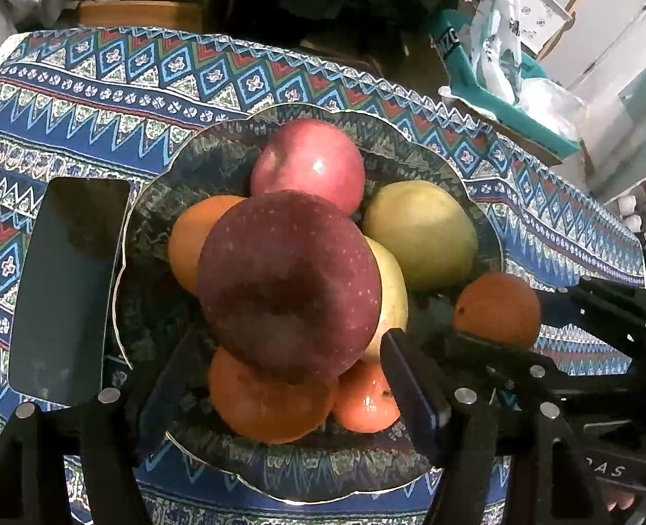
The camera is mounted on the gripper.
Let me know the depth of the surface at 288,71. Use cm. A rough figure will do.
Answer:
24 centimeters
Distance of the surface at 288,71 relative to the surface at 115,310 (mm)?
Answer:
233 millimeters
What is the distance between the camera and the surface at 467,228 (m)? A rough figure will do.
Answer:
0.19 meters
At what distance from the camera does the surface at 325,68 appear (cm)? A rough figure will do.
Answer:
25 centimeters
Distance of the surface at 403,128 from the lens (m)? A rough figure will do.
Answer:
0.27 meters
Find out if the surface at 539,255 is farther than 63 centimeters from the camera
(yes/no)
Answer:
No
